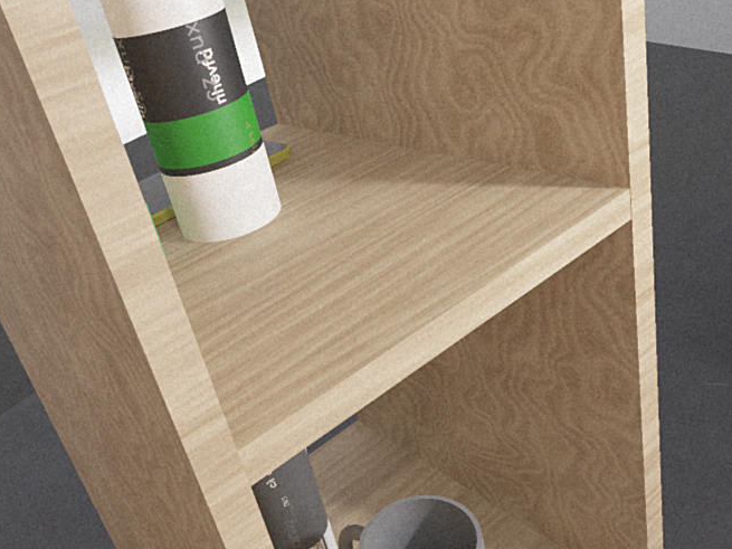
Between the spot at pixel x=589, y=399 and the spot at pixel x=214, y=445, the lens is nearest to the spot at pixel x=214, y=445.
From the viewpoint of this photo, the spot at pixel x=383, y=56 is 18.5 inches away.
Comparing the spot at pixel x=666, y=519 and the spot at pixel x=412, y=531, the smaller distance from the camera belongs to the spot at pixel x=412, y=531.
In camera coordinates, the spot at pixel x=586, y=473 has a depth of 19.9 inches.
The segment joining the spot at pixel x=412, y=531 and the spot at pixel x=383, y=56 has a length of 12.1 inches.
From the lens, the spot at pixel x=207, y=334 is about 13.2 inches away.
